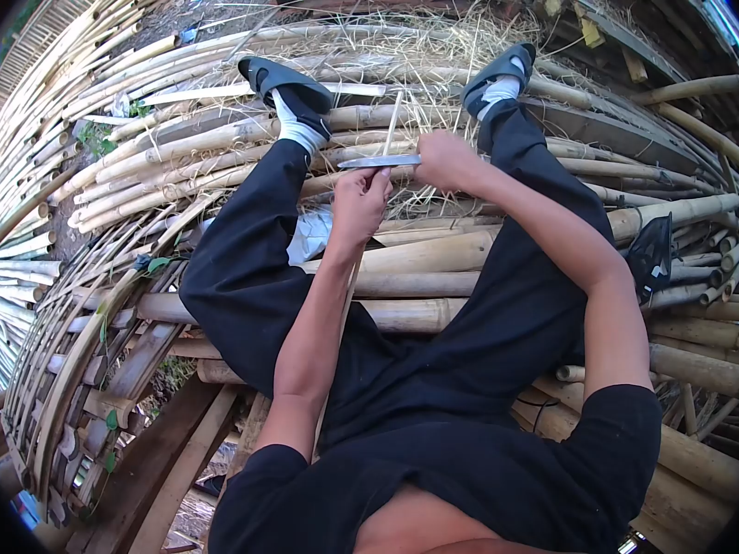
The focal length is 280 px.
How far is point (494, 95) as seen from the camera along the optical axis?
493 millimetres

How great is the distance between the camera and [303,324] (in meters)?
0.349

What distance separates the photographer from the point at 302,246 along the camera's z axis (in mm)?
621

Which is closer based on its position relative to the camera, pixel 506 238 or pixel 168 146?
pixel 506 238

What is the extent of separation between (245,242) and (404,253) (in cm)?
27.7

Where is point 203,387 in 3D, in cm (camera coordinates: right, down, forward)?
(-45.4, 30.5, 63.7)

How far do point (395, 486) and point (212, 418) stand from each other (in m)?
0.538

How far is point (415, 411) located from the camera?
402 millimetres

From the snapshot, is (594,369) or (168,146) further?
(168,146)

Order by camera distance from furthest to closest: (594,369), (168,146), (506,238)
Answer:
(168,146) > (506,238) > (594,369)

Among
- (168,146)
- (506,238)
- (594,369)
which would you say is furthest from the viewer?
(168,146)

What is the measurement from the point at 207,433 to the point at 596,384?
67.3 centimetres

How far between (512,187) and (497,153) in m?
0.181

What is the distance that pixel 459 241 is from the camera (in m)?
0.496

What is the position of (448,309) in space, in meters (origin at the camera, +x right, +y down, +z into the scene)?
(0.131, 0.054, 0.458)

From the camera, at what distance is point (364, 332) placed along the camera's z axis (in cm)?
43.7

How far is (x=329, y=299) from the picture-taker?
34.5cm

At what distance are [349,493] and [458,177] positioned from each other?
36.9 cm

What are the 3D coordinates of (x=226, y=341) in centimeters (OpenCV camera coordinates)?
(-20.7, 9.4, 36.6)

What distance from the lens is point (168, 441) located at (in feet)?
1.429

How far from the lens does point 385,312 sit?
451 millimetres

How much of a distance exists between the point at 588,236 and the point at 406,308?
29.5 centimetres
